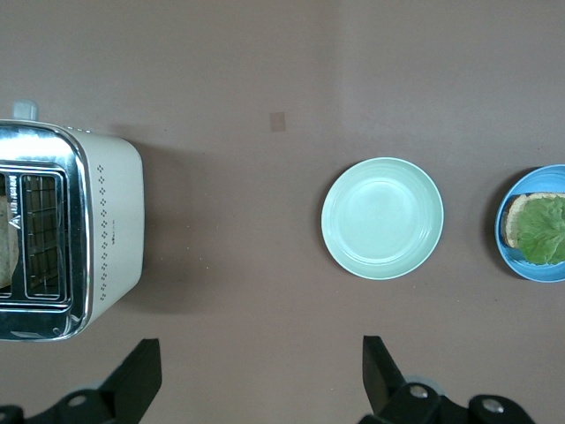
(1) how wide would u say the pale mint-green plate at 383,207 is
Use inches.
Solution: Just about 7.9 in.
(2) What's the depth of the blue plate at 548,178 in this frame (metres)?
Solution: The blue plate at 548,178 sits about 0.563 m away.
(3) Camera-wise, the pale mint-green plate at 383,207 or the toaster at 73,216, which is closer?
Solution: The toaster sits closer.
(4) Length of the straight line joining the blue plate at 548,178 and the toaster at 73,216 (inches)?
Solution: Somewhere around 27.5 in.
